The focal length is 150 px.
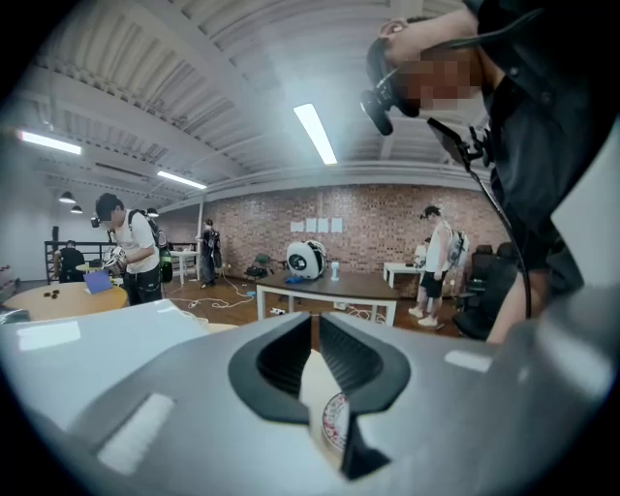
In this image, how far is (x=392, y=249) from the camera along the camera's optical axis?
2663 millimetres

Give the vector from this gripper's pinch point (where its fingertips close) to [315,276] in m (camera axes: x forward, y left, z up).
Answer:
(1.273, -0.024, -0.281)

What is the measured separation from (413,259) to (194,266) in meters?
5.508

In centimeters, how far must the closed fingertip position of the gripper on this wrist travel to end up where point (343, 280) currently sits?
133.2

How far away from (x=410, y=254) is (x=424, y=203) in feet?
3.513

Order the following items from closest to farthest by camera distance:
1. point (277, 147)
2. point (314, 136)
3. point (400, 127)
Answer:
point (314, 136) < point (400, 127) < point (277, 147)

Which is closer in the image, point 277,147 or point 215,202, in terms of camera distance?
point 277,147

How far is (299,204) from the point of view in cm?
312.3

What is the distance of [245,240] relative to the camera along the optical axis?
11.354 ft

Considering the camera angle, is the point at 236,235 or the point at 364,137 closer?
the point at 364,137

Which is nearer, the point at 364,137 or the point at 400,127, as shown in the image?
the point at 400,127

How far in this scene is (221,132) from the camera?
188.2cm

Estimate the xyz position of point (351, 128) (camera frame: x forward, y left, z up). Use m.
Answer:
(1.928, -0.615, 1.784)

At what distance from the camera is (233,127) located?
183.0cm

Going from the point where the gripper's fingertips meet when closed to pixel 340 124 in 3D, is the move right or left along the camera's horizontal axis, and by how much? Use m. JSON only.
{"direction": "right", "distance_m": 0.425}

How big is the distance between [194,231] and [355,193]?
4520 mm

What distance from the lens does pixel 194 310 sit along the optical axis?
67.44 inches

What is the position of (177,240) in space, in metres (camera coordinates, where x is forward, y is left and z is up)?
(3.868, 4.447, 0.034)

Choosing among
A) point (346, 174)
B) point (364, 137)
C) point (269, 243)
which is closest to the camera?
point (364, 137)

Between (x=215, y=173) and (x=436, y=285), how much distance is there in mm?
5045

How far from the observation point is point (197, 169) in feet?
9.179

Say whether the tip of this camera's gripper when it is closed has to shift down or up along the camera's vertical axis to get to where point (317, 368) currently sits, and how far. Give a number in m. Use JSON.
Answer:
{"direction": "down", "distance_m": 0.316}

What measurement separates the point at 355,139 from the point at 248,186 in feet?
8.906

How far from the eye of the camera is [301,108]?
41.20 inches

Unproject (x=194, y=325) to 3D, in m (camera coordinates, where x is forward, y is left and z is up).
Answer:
(0.157, 0.166, -0.119)

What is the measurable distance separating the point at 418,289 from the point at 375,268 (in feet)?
3.209

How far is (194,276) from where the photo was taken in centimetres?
322.9
